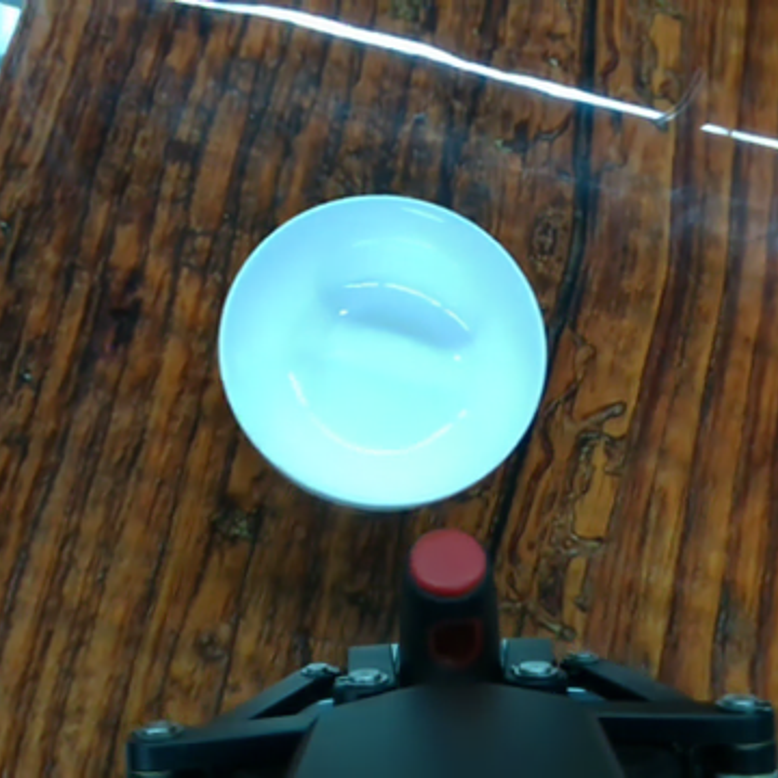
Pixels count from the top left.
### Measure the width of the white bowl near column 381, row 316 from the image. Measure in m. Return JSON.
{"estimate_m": 0.15}

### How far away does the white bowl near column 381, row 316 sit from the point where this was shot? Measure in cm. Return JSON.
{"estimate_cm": 53}

